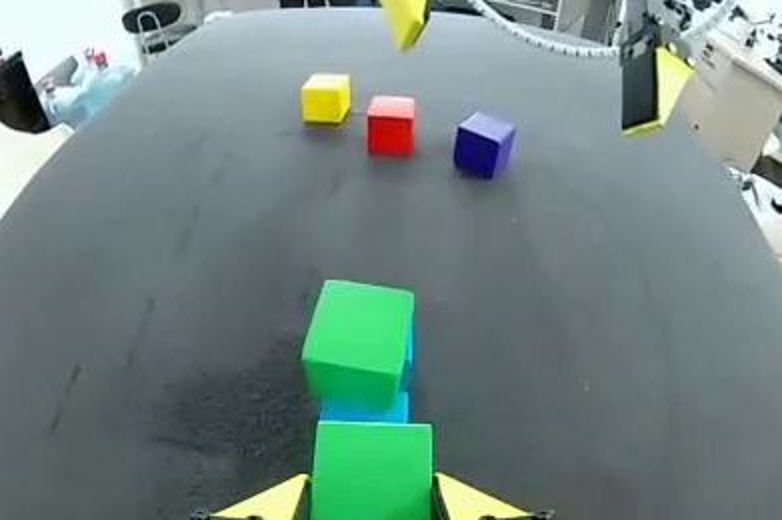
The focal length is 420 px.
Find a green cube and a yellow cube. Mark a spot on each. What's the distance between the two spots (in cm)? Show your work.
Green cube: pixel (375, 467), depth ≈ 10.3 cm
Yellow cube: pixel (325, 93), depth ≈ 28.0 cm
Gap in the image plane ≈ 21.0 cm
Depth gap = 28.0 − 10.3 = 17.7 cm
Distance = √(gap in the image plane² + depth gap²) = √(21.0² + 17.7²) = 27.5 cm
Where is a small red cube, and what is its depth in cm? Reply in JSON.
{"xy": [393, 113], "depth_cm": 25.4}
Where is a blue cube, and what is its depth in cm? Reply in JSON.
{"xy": [485, 141], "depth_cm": 24.3}
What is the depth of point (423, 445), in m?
0.11
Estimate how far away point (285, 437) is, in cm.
16.8
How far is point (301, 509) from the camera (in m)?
0.09
